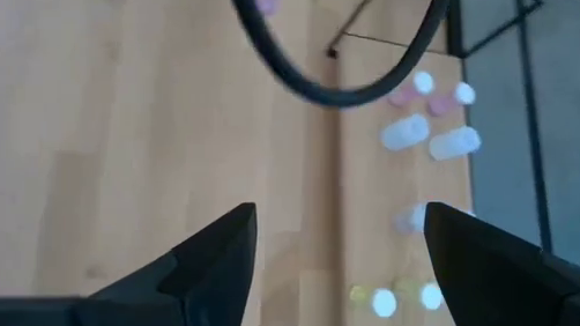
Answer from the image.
Between the spot at pixel (31, 280) and the spot at pixel (173, 262), the object deeper in the scene is the spot at pixel (31, 280).
Between the spot at pixel (519, 60) and the spot at pixel (8, 111), the object deeper in the scene is the spot at pixel (519, 60).
From the viewpoint of this photo, the spot at pixel (557, 27) is 2.122 meters away.
